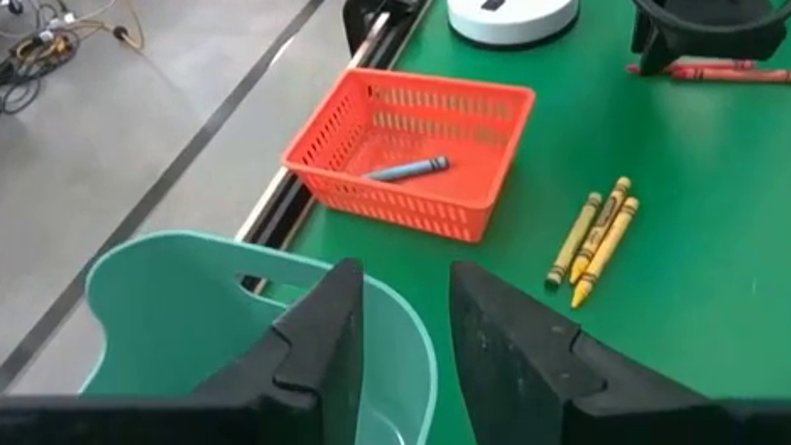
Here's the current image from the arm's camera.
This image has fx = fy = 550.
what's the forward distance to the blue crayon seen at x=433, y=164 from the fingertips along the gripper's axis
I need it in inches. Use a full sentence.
The gripper's remaining advance to be level with the blue crayon seen at x=433, y=164 is 11.9 inches.
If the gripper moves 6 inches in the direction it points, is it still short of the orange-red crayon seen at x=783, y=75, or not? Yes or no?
Yes.
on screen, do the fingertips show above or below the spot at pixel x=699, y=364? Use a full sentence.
In the picture, the fingertips are above the spot at pixel x=699, y=364.
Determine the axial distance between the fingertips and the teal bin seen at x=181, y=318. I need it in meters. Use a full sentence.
To be level with the teal bin seen at x=181, y=318, the gripper must still advance 0.164 meters.
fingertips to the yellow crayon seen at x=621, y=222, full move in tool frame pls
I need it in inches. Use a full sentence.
The hand-frame displacement from the fingertips to the yellow crayon seen at x=621, y=222 is 6.2 inches to the right, 3.4 inches down and 8.9 inches forward.
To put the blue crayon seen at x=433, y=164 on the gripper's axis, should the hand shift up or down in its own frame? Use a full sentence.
To aim directly at the blue crayon seen at x=433, y=164, the end effector must shift, in its own frame, down.
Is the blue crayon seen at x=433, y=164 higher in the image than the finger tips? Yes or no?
Yes.
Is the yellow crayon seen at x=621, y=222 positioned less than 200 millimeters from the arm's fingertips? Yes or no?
No.
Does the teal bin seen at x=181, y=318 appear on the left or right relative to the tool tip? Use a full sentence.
With respect to the fingers, the teal bin seen at x=181, y=318 is located on the left.
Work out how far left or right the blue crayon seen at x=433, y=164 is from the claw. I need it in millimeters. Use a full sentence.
The TCP must translate sideways to align with the blue crayon seen at x=433, y=164, by 46 millimeters to the right.
